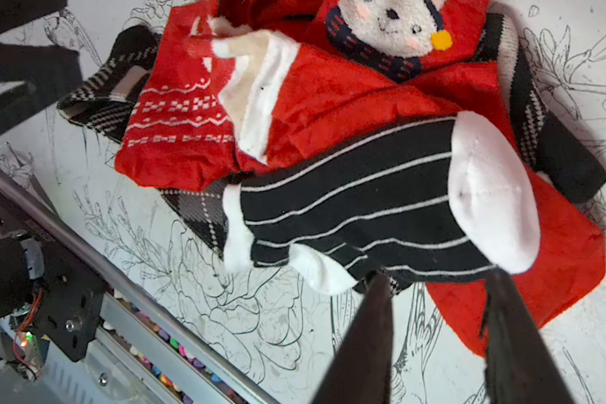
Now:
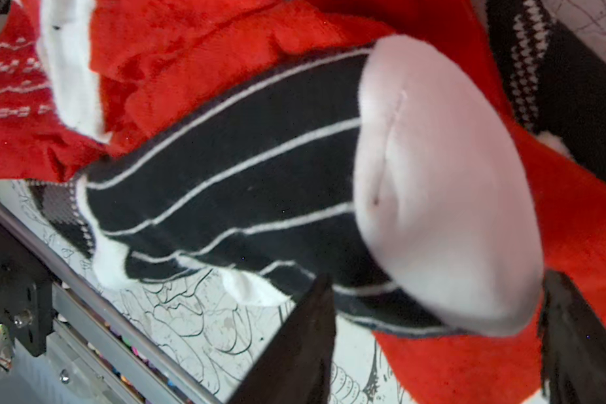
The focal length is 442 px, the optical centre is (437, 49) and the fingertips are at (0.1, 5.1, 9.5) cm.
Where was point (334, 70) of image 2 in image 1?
[435, 126]
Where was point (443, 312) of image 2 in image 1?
[492, 257]
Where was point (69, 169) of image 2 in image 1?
[206, 182]
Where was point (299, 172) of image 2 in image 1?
[410, 180]
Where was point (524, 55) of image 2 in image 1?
[530, 128]
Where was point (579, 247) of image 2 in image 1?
[556, 238]
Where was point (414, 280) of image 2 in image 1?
[478, 237]
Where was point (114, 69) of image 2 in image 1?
[287, 116]
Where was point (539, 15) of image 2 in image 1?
[539, 106]
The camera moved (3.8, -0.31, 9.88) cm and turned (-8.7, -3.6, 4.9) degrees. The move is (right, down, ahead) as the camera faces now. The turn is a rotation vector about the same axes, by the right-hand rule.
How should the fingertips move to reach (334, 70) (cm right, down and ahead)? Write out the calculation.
Match in image 1: (435, 126)
Lens distortion: small
With the camera's turn undone = (435, 126) rotated by (8.7, 3.6, -4.9) degrees = (466, 57)
Shift in x = 466 − 334 = 132 px
Pixels from centre = 466 − 437 = 29 px
Depth = (focal length × move right − pixels from centre × move ahead) / shift = (442 × 3.8 − 29 × 9.88) / 132 = (1679.6 − 286.52) / 132 = 1393.08 / 132 = 10.6 cm
Right of the camera = (x − centre x) × depth / focal length = (334 − 437) × 10.6 / 442 = -2.5 cm
Down from the camera = (y − centre y) × depth / focal length = (70 − 49) × 10.6 / 442 = 0.5 cm
Offset = (right, down, depth) − fingertips = (-2.5, 0.5, 10.6) − (0.1, 5.1, 9.5) = (-2.6, -4.6, 1.1) cm
Would the fingertips close on that exact spot? no
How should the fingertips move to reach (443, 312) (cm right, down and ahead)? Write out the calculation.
Match in image 1: (492, 257)
Lens distortion: small
With the camera's turn undone = (492, 257) rotated by (8.7, 3.6, -4.9) degrees = (531, 175)
Shift in y = 175 − 312 = -137 px
Pixels from centre = 175 − 49 = 126 px
Depth = (focal length × move down − pixels from centre × move ahead) / shift = (442 × (-0.31) − 126 × 9.88) / (-137) = (-137.02 − 1244.88) / (-137) = -1381.9 / (-137) = 10.1 cm
Right of the camera ≈ 0.1 cm
Down from the camera ≈ 5.6 cm
Offset = (right, down, depth) − fingertips = (0.1, 5.6, 10.1) − (0.1, 5.1, 9.5) = (0.0, 0.5, 0.6) cm
Would the fingertips close on that exact spot? yes
